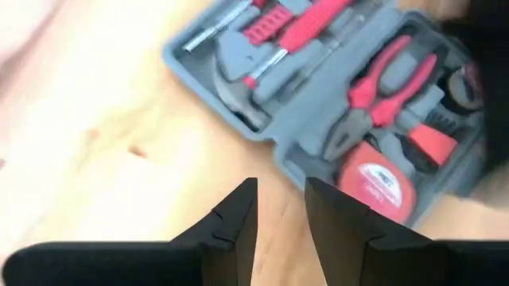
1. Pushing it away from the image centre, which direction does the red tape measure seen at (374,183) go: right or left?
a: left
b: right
b: right
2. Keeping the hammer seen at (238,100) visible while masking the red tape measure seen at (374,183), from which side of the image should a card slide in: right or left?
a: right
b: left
a: right
